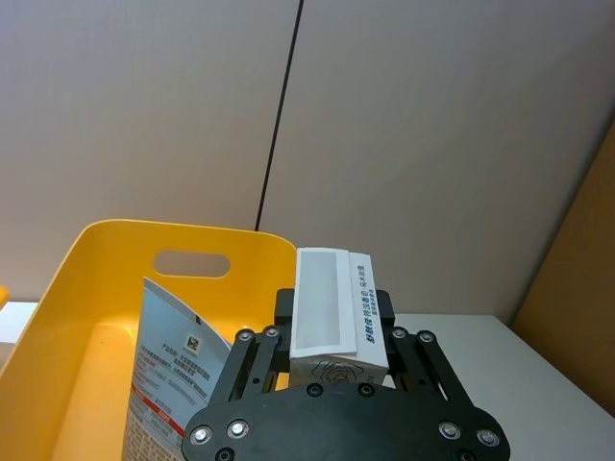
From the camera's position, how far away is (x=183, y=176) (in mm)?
394

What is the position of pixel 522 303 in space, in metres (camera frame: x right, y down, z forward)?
(0.348, 0.119, 0.612)

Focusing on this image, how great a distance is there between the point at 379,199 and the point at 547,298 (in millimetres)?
326

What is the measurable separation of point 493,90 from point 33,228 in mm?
522

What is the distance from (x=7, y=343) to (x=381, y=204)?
0.40 m

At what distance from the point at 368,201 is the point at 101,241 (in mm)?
291

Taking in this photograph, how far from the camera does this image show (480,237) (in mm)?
531

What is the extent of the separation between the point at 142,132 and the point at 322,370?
31.6 centimetres

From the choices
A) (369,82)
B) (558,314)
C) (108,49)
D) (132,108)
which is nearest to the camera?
(108,49)

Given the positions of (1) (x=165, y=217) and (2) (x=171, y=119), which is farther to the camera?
(1) (x=165, y=217)

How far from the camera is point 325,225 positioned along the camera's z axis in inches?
18.21

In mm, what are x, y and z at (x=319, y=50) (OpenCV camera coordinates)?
(10, -179, 374)

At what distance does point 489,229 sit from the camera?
528 millimetres

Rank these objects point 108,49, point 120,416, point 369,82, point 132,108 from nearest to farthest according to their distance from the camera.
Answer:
1. point 120,416
2. point 108,49
3. point 132,108
4. point 369,82

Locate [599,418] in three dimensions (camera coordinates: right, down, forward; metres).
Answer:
(0.331, 0.215, 0.428)

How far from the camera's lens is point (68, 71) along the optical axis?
327 mm

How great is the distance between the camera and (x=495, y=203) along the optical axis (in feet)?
1.68

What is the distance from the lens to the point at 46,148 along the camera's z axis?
1.143ft

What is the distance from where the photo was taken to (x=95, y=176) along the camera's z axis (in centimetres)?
37.1

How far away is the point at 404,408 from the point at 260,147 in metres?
0.33

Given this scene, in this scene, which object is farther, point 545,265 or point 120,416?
point 545,265

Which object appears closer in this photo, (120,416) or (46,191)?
(120,416)

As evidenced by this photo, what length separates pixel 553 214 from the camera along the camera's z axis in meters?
0.55
